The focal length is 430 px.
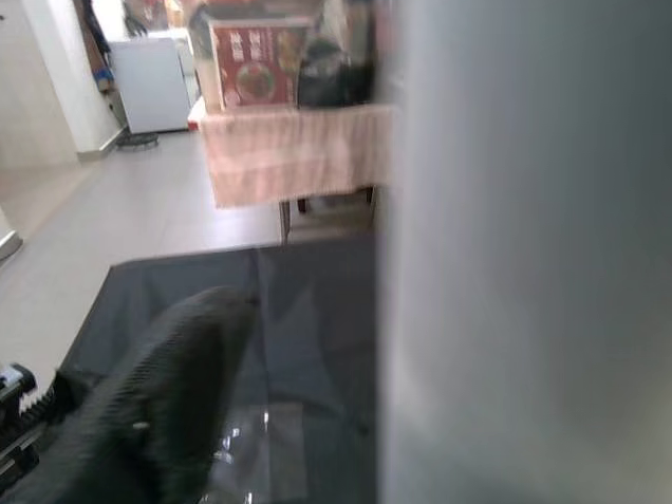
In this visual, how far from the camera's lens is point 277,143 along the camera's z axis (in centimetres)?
88.6

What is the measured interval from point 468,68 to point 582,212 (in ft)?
0.108

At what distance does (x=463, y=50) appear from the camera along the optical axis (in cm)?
7.7

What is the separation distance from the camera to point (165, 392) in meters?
0.067

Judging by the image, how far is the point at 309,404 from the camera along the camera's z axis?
0.970ft

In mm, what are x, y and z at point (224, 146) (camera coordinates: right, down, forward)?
(-225, -214, 861)

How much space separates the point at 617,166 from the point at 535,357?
35 millimetres

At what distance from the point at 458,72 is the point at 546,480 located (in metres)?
0.070

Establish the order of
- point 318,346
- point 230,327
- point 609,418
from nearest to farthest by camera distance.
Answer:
point 609,418
point 230,327
point 318,346

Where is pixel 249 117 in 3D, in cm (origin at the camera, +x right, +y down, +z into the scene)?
(-17.1, -26.7, 84.6)

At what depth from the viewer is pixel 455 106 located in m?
0.081

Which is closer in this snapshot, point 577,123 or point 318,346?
point 577,123

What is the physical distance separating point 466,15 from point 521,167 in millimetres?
29

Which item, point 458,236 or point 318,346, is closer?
point 458,236

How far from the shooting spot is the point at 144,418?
6.4cm

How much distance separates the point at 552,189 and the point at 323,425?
0.819 ft

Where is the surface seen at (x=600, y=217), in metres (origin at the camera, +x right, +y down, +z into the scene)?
(0.044, -0.006, 0.071)

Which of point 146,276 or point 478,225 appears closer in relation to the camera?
point 478,225

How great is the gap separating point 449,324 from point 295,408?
251 mm

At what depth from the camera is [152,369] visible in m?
0.068

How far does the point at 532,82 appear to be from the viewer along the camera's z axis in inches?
2.86

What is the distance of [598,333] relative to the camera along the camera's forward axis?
0.054m

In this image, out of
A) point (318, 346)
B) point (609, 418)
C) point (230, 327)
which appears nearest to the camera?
point (609, 418)
